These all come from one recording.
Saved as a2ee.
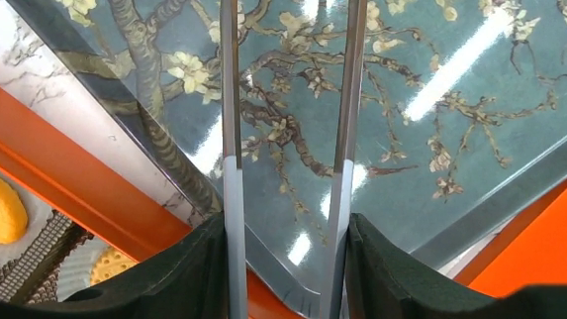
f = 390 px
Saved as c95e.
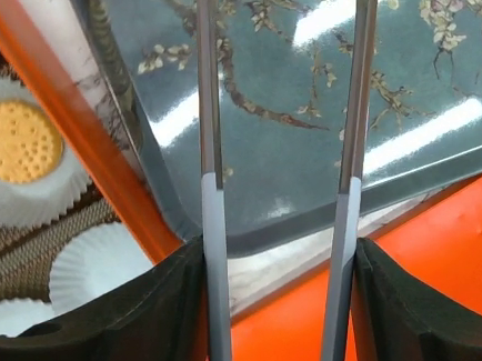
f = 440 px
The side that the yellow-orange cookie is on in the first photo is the left.
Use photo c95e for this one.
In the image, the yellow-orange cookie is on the left.
